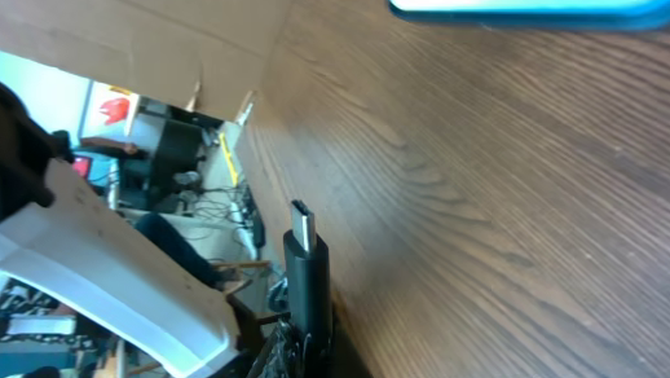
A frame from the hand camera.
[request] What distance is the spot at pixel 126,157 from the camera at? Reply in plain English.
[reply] Seen from the camera, the spot at pixel 126,157 lies at a depth of 3.23m.
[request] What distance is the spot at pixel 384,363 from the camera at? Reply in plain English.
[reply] Seen from the camera, the spot at pixel 384,363 lies at a depth of 0.40m.
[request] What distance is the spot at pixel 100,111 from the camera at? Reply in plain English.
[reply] Seen from the camera, the spot at pixel 100,111 lies at a depth of 3.07m.
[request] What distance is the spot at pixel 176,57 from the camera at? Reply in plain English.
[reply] Seen from the camera, the spot at pixel 176,57 lies at a depth of 0.73m.
